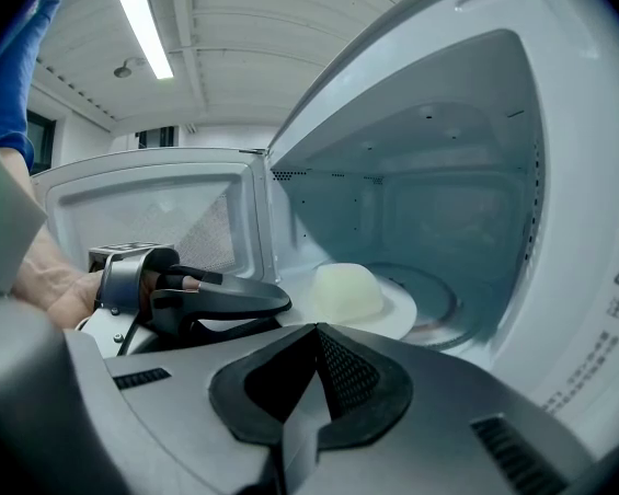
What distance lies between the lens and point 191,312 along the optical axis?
98 millimetres

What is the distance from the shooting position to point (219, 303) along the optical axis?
0.11m

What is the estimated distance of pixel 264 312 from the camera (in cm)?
12.2

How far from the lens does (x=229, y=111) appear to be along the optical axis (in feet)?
8.03

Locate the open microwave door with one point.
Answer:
(149, 211)

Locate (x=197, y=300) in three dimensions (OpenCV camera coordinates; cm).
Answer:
(-7.9, 3.7, 10.2)

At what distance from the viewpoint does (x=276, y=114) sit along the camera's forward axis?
2798mm

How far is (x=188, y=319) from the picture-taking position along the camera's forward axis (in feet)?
0.32

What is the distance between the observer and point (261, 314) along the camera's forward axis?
0.398 ft

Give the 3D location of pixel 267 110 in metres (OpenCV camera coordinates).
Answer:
(-0.860, -2.728, 2.676)

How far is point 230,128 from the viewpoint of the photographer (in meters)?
5.03
